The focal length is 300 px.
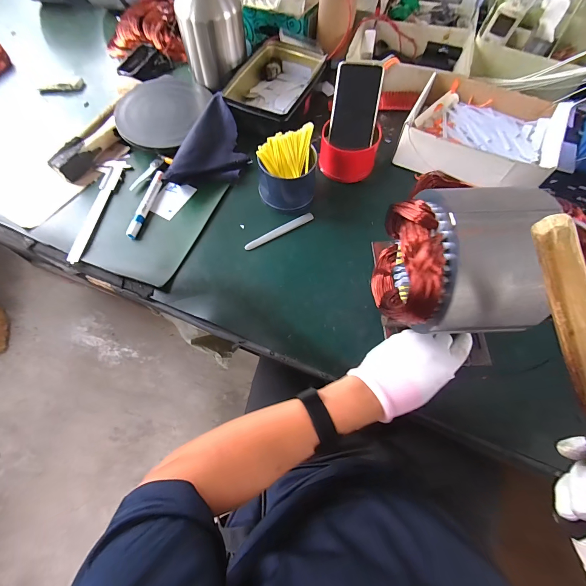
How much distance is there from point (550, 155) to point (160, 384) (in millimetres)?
1271

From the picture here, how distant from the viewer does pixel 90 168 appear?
0.58 metres

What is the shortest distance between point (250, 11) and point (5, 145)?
634 mm

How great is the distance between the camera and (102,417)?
1.06 metres

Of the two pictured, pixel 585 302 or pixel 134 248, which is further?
pixel 134 248

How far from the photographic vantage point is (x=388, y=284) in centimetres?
40.2

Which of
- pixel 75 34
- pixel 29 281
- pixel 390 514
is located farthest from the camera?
pixel 29 281

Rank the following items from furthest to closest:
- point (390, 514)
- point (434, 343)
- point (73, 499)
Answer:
point (73, 499) → point (434, 343) → point (390, 514)

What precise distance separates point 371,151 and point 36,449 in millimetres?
1408

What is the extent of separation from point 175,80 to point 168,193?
0.32 meters

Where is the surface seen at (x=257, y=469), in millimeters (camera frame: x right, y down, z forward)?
(-37, 179, 291)

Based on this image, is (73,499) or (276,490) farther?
(73,499)

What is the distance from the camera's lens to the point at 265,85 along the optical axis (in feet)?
2.26

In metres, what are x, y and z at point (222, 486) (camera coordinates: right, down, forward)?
(-0.067, 0.184, 0.270)

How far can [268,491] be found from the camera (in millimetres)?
430

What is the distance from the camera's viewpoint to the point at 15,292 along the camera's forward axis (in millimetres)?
1288

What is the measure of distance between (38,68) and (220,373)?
1.03 metres

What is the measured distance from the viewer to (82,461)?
1.00 m

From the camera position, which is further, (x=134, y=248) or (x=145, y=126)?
(x=145, y=126)

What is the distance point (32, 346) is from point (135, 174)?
107.3cm

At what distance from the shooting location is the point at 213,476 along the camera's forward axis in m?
0.27

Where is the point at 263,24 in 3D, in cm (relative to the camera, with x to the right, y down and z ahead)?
(-7.4, -63.9, 74.4)

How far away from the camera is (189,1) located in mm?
558
